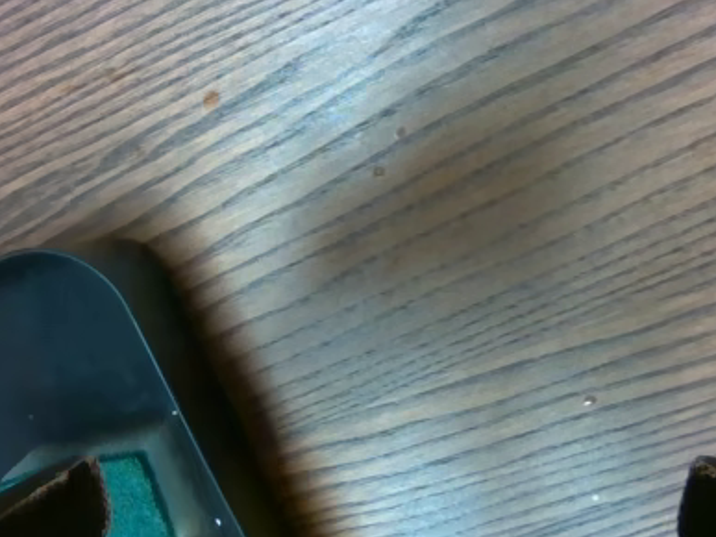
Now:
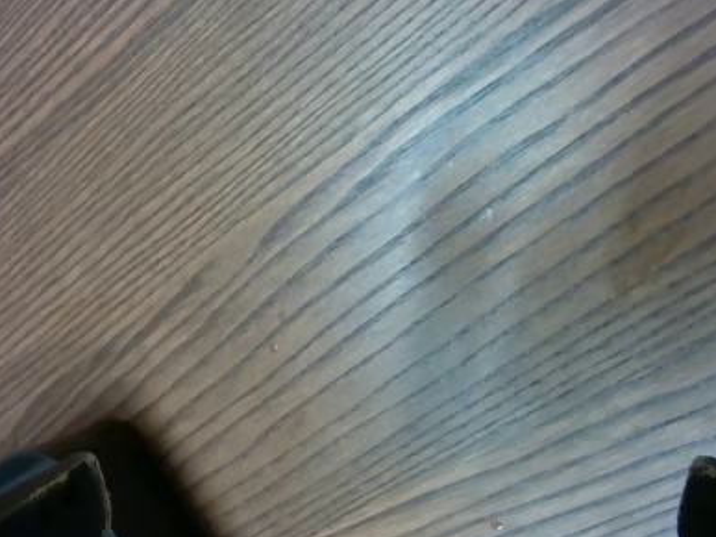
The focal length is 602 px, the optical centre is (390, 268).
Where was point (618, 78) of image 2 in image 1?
out of view
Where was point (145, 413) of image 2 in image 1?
[174, 235]
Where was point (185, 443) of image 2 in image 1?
[226, 278]
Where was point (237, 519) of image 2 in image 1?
[278, 377]
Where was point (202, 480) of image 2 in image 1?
[238, 327]
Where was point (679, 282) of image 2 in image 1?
out of view
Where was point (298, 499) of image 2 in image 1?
[364, 358]
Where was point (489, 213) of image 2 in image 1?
[686, 51]
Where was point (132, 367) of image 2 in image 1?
[168, 172]
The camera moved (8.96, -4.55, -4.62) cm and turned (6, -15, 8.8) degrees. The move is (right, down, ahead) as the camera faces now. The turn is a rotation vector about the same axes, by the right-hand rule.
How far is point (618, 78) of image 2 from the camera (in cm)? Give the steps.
In image 1: out of view, so can't triangulate
Estimated depth ≈ 18.5 cm
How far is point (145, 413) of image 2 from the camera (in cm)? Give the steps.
In image 1: (174, 235)
Lens distortion: small
With the camera's turn undone = (174, 235) rotated by (-6, 15, -8.8) degrees = (342, 318)
Shift in x = 342 − 145 = 197 px
Pixels from centre = 342 − 390 = -48 px
Depth = (focal length × move right − pixels from centre × move ahead) / shift = (602 × 8.96 − (-48) × (-4.62)) / 197 = (5393.92 − 221.76) / 197 = 5172.16 / 197 = 26.3 cm
